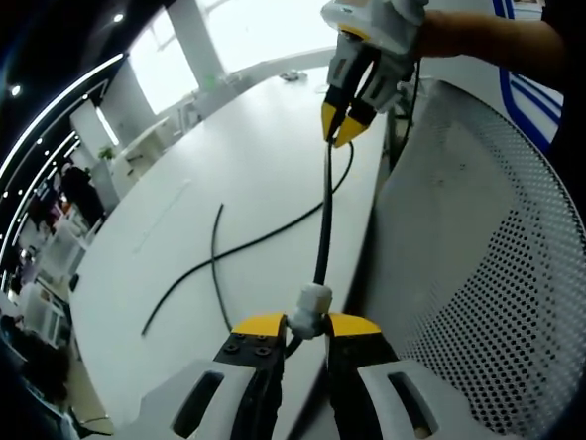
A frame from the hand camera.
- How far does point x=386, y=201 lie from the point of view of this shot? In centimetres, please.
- 28.7 centimetres.
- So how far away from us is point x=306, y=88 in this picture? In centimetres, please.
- 100.1 centimetres.
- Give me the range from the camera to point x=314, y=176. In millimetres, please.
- 443 millimetres.
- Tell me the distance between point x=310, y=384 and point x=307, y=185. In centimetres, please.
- 35.8 centimetres.
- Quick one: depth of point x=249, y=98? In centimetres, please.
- 125.0 centimetres.
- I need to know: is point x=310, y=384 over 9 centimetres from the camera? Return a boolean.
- True
